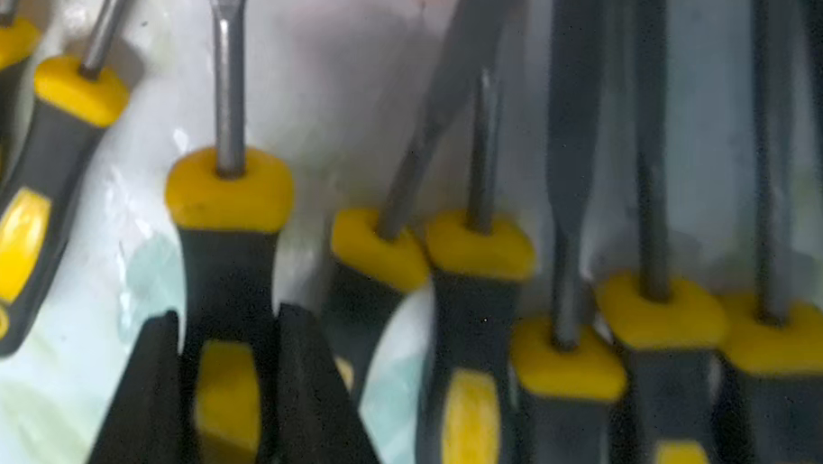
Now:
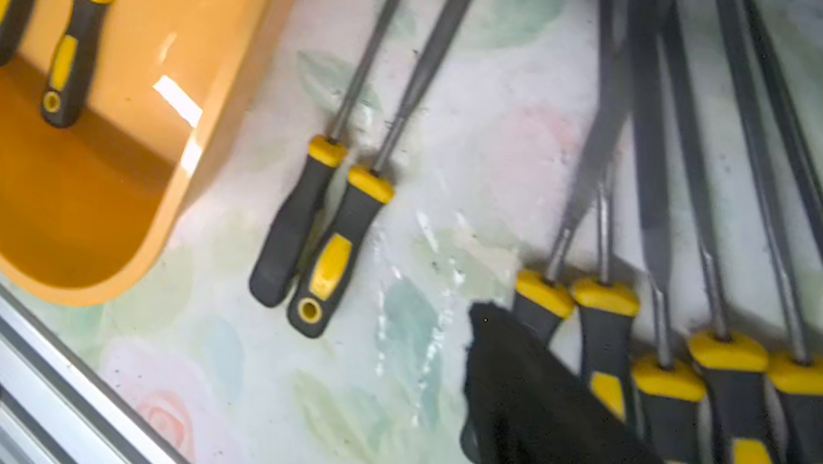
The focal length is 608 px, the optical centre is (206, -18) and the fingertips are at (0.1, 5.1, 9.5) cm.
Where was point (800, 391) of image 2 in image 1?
[768, 370]
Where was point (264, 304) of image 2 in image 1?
out of view
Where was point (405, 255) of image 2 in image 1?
[155, 199]
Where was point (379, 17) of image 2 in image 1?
out of view
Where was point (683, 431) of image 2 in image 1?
[582, 440]
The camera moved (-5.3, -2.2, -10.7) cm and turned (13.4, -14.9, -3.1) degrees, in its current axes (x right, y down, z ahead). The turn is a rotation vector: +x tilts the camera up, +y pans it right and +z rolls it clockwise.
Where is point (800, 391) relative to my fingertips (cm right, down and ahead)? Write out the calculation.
In image 1: (768, 370)
Lens distortion: small
Corrected for the turn = (768, 370) rotated by (-13.4, 14.9, 3.1) degrees = (1394, 940)
Parallax in x = 1394 - 800 = 594 px
Pixels from centre = 1394 - 206 = 1188 px
Depth = (focal length * move right - pixels from centre * move ahead) / parallax = (608 * (-5.3) - 1188 * (-10.7)) / 594 = (-3222.4 - (-12711.6)) / 594 = 9489.2 / 594 = 16.0 cm
Right of the camera ≈ 15.7 cm
Down from the camera ≈ 10.1 cm
From the fingertips = (right, down, depth) - fingertips = (15.7, 10.1, 16.0) - (0.1, 5.1, 9.5) = (15.6, 5.0, 6.5) cm
Between the fingers? no
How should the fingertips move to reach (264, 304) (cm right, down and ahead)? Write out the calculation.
In image 1: out of view, so can't triangulate
Depth ≈ 22.0 cm
Right of the camera ≈ 2.1 cm
Down from the camera ≈ 10.8 cm
From the fingertips = (right, down, depth) - fingertips = (2.1, 10.8, 22.0) - (0.1, 5.1, 9.5) = (2.0, 5.7, 12.5) cm
Between the fingers? no
